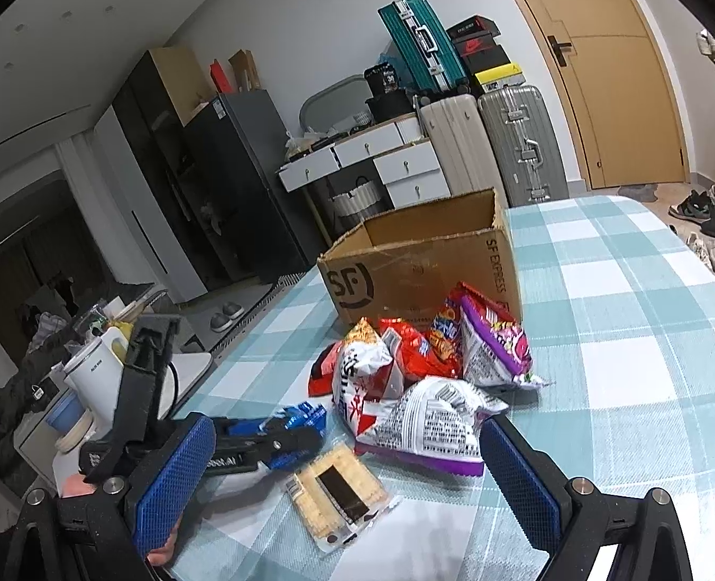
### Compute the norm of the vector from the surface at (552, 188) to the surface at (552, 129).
Estimated: 338 mm.

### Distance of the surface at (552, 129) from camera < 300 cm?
yes

